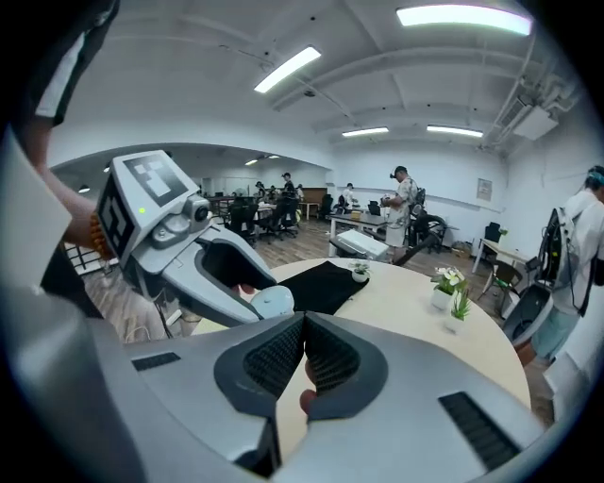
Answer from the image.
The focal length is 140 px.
Guess how far the surface at [433, 260] is from the lens.
2.53 m
i need the depth for the tape measure at pixel [275, 302]
0.14 m
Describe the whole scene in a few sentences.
A wide-angle view looks over a grey gripper toward a round, light-coloured table with a black cloth and small potted plants on it. Another gripper with black-and-white square markers reaches in from the left, near a rounded pale-blue object. Behind the table is a white-walled room with ceiling lights, desks, chairs and several people.
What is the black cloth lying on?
The round table
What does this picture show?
It shows two grippers at a round table with a black cloth and small potted plants, in a large room where several people are standing.
